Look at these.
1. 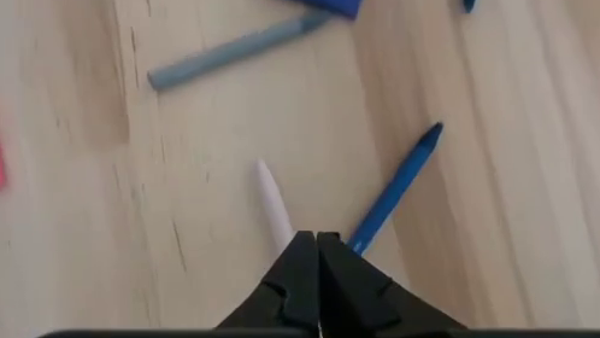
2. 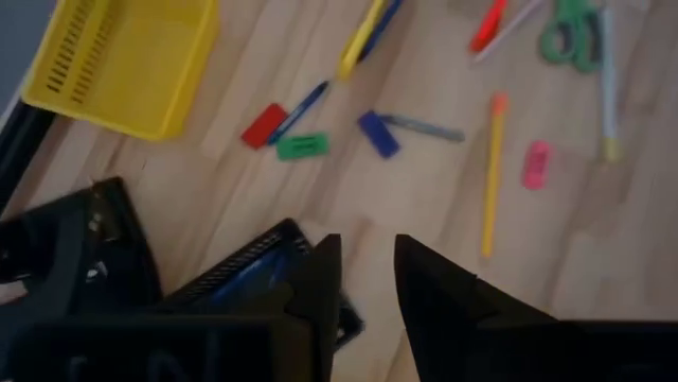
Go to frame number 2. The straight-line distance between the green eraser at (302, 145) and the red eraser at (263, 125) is 1.7 in.
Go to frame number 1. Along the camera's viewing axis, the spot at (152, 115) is 7.1 in out.
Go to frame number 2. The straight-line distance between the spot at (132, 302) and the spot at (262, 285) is 4.4 in.
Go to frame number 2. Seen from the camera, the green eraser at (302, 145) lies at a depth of 13.2 in.
